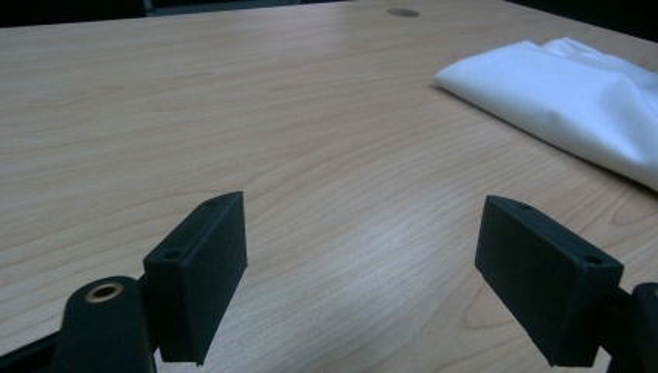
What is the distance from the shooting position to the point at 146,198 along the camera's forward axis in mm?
176

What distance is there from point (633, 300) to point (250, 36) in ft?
1.303

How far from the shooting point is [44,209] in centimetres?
16.7

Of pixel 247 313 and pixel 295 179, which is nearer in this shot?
pixel 247 313

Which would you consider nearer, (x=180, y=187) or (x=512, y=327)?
(x=512, y=327)

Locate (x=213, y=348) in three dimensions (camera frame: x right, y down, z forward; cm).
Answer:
(-4.2, 5.8, 12.1)

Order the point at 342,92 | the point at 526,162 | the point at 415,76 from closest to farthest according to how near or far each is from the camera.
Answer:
the point at 526,162
the point at 342,92
the point at 415,76

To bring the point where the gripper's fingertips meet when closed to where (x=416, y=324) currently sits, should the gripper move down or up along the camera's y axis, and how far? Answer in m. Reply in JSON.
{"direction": "down", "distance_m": 0.046}

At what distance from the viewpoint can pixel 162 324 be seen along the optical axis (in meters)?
0.066

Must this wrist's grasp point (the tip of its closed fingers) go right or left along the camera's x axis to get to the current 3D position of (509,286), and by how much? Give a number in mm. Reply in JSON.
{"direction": "right", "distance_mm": 36}

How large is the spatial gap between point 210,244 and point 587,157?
0.240 metres

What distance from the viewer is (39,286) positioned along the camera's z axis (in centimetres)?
13.5

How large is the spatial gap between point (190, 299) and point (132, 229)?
116 millimetres

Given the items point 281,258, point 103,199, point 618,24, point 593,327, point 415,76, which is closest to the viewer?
point 593,327

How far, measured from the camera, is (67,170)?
0.189m

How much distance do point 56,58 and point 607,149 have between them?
43.8 centimetres

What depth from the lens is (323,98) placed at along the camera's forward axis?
272 millimetres

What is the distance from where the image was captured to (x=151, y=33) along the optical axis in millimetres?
368

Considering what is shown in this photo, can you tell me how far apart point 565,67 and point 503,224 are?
0.248m

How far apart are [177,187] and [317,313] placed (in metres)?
0.105

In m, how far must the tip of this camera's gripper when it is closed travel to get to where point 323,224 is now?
0.058

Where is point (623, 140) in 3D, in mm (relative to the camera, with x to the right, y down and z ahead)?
(175, -28, 199)

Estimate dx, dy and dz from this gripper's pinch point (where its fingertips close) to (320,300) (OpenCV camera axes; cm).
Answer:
(-1.3, 3.9, 2.4)

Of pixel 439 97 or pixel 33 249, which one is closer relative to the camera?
pixel 33 249

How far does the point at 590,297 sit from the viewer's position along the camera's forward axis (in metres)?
0.064

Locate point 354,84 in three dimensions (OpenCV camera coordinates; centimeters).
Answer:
(2.2, -9.0, 29.6)

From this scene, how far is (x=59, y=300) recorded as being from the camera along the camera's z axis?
0.131 meters
